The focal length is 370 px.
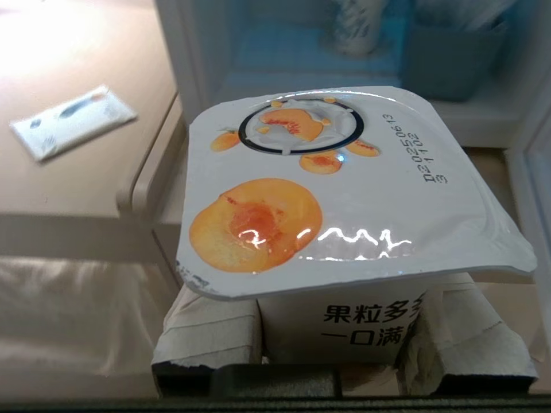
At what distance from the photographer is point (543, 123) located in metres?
0.311

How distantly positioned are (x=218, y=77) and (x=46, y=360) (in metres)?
0.724

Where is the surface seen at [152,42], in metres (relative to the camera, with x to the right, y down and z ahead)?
(-0.197, -0.265, 0.604)

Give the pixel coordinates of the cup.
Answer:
[344,189]

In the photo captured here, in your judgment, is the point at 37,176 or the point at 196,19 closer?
the point at 196,19

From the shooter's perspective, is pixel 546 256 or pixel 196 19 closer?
pixel 546 256

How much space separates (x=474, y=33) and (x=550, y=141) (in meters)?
0.115

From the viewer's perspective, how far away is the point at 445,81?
357 mm

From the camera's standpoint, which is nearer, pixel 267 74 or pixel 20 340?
pixel 267 74

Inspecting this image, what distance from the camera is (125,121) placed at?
46.3 centimetres

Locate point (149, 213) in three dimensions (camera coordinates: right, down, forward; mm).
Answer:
(-119, 7, 356)

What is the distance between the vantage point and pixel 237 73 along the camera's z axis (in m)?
0.424

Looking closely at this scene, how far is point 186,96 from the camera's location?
38.0 centimetres

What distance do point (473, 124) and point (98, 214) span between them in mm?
385

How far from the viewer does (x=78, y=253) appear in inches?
16.97

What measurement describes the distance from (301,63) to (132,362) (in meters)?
0.663

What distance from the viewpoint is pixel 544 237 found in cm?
27.3

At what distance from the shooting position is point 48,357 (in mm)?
778
